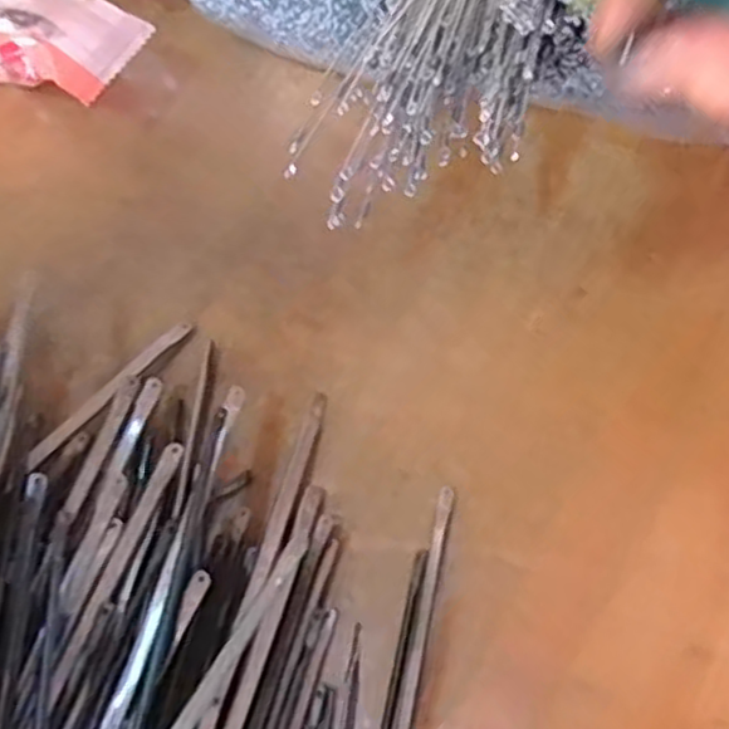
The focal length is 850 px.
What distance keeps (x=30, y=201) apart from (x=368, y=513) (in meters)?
0.169

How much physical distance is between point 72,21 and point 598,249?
19.4 centimetres

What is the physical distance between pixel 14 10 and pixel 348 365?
163mm

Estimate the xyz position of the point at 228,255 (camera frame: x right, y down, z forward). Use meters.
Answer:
(-0.045, -0.038, 0.308)

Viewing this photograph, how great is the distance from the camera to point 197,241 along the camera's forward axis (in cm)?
31.1

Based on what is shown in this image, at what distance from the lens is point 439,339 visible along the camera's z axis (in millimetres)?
284

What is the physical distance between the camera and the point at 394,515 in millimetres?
266

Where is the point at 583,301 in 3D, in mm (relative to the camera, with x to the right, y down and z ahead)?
(75, -22, 281)

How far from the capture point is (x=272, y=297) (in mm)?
299

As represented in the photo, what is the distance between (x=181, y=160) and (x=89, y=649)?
0.170 metres

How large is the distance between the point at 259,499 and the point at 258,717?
6.1cm

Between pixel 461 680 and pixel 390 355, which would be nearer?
pixel 461 680

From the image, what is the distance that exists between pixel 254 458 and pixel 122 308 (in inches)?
2.83

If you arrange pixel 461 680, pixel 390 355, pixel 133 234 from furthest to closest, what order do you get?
pixel 133 234 > pixel 390 355 > pixel 461 680

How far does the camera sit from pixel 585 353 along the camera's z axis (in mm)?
274

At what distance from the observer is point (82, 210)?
32.3 centimetres

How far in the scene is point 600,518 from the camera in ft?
0.837

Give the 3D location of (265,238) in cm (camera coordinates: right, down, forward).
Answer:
(-3.3, -4.5, 30.8)

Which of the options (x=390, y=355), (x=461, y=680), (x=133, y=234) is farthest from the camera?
(x=133, y=234)

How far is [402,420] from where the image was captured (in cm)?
27.6

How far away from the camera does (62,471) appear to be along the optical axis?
0.886ft
